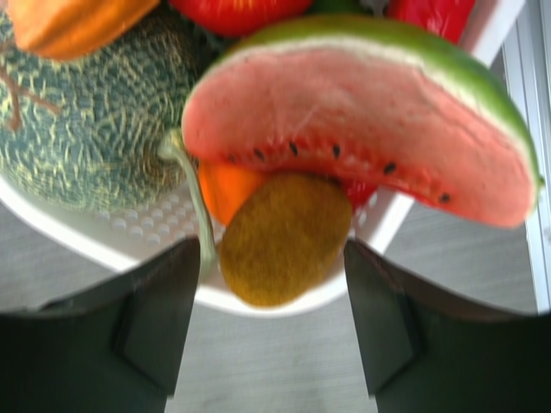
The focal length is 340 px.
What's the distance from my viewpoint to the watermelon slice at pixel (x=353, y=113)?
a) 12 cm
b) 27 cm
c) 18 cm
a
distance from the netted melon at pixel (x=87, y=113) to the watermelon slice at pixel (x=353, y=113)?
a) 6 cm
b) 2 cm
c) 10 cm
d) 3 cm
c
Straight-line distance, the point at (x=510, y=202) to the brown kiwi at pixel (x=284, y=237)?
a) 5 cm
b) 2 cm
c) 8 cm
c
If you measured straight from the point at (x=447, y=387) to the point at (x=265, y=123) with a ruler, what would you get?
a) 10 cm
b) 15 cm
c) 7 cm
a
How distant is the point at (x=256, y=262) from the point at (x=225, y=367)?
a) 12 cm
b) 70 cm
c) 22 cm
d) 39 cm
c
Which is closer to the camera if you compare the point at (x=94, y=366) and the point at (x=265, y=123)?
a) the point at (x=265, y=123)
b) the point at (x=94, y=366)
b
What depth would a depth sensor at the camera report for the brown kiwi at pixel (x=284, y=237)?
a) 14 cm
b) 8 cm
a
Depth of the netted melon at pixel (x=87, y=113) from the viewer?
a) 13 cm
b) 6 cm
a
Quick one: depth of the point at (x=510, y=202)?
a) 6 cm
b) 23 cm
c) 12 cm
c
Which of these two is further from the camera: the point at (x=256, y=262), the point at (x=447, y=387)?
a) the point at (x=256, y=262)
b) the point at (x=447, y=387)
a
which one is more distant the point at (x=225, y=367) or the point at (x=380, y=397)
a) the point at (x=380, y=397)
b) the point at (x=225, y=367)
b
